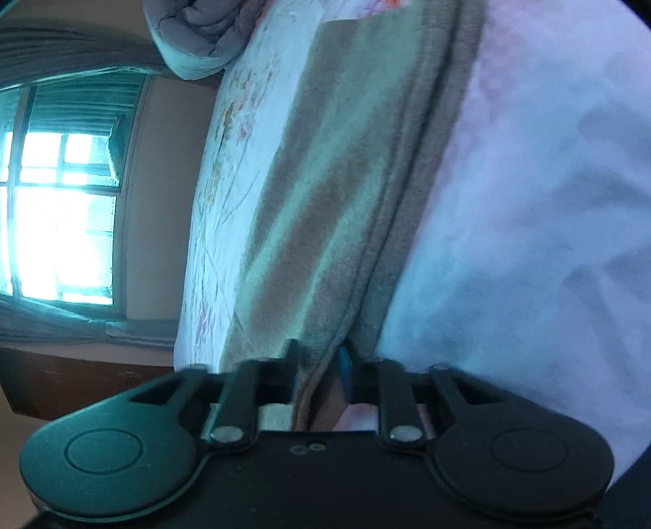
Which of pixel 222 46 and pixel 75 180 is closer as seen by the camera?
pixel 222 46

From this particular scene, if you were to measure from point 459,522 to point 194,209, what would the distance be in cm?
122.3

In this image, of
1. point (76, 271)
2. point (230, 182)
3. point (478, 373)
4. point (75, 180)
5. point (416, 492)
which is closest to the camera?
point (416, 492)

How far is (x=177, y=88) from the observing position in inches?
51.81

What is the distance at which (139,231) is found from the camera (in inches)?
62.06

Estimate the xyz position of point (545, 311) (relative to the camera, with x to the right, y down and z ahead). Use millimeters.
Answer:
(62, 9, 67)

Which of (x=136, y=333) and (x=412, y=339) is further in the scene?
(x=136, y=333)

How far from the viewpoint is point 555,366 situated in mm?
62

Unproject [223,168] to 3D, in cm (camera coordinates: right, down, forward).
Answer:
(-18.7, -21.2, 53.9)

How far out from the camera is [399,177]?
110mm

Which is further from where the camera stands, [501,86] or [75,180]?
[75,180]

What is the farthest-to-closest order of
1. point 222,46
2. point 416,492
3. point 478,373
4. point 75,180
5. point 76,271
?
point 76,271
point 75,180
point 222,46
point 478,373
point 416,492

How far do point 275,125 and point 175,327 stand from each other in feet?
6.160

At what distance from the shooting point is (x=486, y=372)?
0.082 metres

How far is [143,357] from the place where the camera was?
1891mm

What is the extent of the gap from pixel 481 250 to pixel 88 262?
7.333 ft

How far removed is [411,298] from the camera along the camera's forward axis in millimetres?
115

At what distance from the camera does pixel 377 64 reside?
0.379ft

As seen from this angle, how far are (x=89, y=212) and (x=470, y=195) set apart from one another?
6.950ft

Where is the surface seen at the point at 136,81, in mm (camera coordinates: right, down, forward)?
(-1109, -1188, 1279)

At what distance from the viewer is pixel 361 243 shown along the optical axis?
123 millimetres

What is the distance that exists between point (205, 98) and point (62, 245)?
1350 mm
